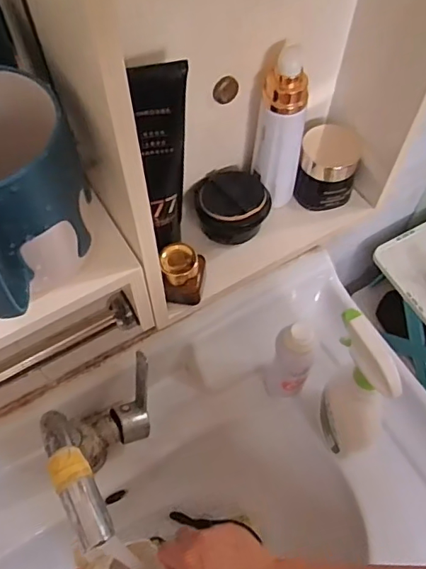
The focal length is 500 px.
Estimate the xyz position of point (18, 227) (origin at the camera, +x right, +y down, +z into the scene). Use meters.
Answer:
(-0.096, -0.028, 0.253)

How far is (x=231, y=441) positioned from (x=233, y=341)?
0.468 feet

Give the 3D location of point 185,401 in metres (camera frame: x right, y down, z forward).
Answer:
(-0.037, 0.159, 0.675)

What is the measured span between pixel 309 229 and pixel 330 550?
1.390 ft

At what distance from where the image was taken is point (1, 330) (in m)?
0.311

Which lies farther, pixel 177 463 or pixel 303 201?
pixel 177 463

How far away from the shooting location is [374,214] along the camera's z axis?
2.566ft

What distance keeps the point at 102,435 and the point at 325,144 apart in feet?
1.322

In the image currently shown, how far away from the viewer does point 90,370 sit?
60.7 cm

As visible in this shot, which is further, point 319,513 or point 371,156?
point 319,513

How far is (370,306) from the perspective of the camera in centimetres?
90.5

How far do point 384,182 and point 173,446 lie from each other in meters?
0.426

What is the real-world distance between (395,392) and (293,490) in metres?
0.287

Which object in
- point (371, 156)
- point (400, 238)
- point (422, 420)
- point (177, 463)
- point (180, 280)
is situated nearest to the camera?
point (180, 280)

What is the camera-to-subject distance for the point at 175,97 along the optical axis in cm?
31.4

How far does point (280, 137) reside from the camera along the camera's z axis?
0.389 meters

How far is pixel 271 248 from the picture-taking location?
67.3 cm

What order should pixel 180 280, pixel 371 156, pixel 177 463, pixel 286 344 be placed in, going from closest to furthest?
pixel 180 280 < pixel 371 156 < pixel 286 344 < pixel 177 463

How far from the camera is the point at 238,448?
0.687 meters

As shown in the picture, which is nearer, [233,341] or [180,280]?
[180,280]

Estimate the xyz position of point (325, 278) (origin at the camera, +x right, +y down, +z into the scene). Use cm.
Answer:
(15.8, -0.7, 70.3)

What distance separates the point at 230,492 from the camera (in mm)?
692

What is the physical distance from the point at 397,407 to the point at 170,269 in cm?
40.2
